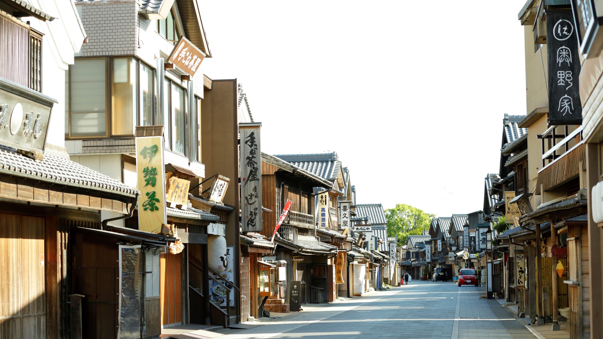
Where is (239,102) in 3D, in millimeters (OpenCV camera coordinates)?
(-3149, -3398, 33844)

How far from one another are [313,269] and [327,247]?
204cm

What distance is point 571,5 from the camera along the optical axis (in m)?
11.1

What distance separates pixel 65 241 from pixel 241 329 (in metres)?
9.99

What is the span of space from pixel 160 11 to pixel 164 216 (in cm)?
597

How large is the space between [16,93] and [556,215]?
14343 mm

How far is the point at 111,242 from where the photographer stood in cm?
1463

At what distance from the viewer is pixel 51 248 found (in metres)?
14.0

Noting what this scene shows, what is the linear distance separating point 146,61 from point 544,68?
1421 centimetres

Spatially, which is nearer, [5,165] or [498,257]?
[5,165]

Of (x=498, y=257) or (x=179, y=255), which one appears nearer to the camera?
(x=179, y=255)

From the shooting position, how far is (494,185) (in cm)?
5125

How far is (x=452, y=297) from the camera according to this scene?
4628cm

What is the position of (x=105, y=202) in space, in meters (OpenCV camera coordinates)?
(-4.10, 0.69, 13.92)

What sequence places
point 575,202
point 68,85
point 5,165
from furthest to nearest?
point 68,85
point 575,202
point 5,165

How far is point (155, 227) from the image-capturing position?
1734 centimetres

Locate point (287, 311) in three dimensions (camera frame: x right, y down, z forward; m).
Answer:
(-0.67, 6.74, 31.59)

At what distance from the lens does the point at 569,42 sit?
52.4 feet

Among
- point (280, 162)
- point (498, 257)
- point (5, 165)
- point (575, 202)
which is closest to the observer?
point (5, 165)

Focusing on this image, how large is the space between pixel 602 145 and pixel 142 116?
457 inches

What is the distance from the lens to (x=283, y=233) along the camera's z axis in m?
36.5

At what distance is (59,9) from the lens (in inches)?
605

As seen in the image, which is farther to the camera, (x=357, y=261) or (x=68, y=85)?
(x=357, y=261)
